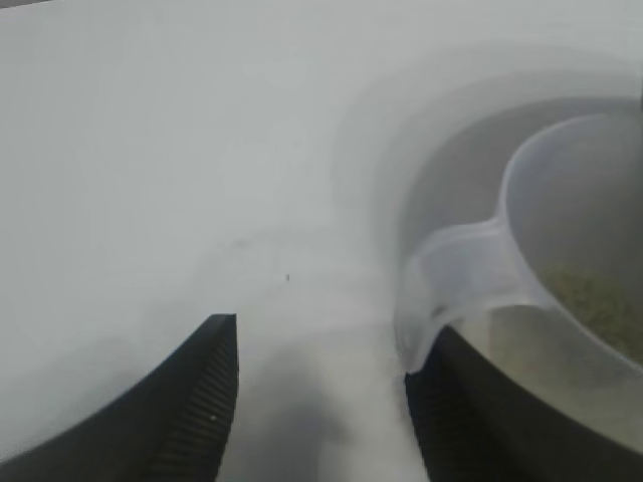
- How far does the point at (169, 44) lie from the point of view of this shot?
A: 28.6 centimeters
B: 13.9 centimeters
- A
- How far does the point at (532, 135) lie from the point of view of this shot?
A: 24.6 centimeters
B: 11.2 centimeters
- A
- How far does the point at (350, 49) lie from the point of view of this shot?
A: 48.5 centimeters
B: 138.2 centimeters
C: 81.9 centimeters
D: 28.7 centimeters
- D
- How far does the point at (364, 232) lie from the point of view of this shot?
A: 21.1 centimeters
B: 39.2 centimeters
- A
